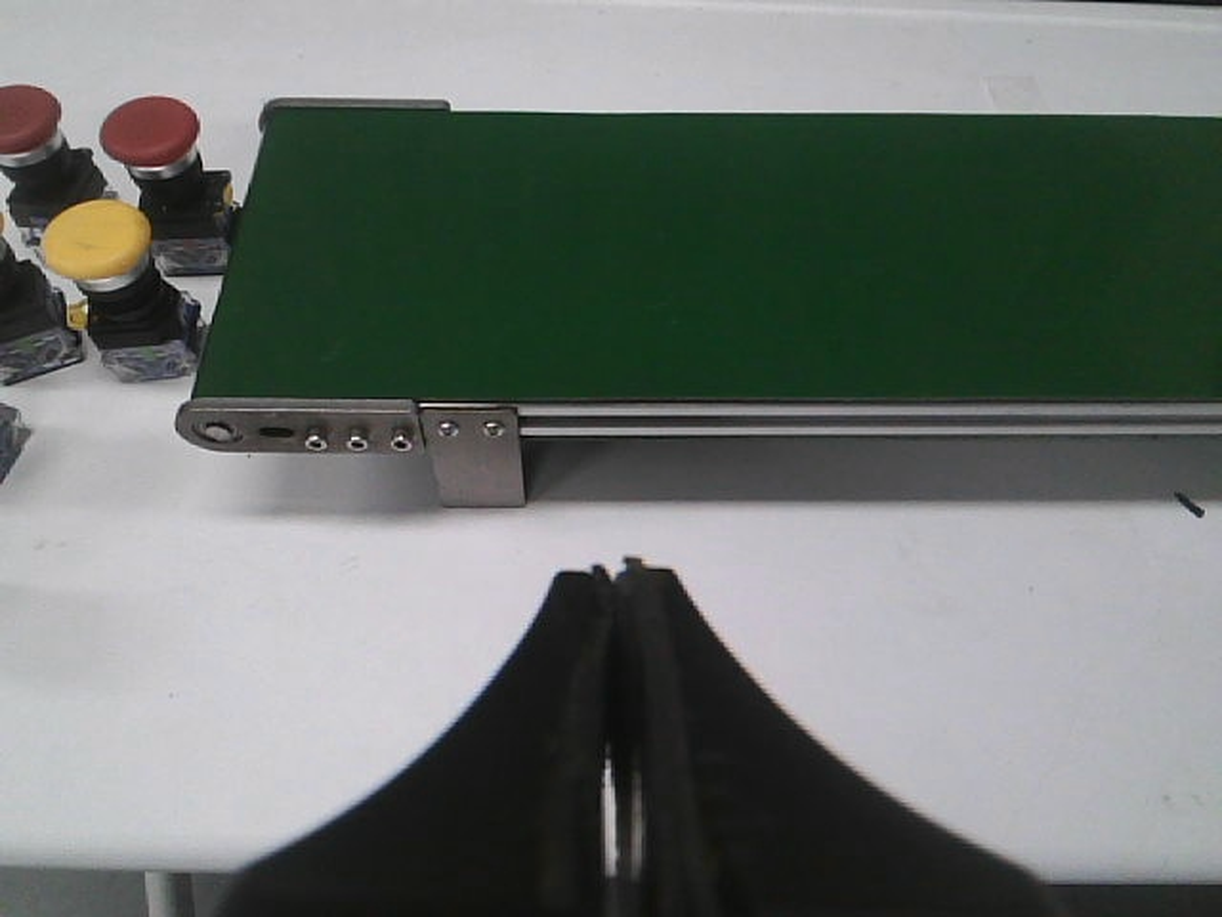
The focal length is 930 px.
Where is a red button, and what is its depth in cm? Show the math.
Pixel: (149, 132)
Opposite edges: (102, 131), (197, 131)
Apparent span = 197 - 102 = 95 px
Actual span ≈ 3.7 cm
Depth = focal length * actual span / apparent span = 930 * 3.7 / 95 = 36.2 cm
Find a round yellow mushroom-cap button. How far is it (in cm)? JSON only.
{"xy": [96, 239], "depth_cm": 34.6}
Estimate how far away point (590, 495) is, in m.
0.380
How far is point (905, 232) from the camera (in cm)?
36.9
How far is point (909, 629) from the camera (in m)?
0.352
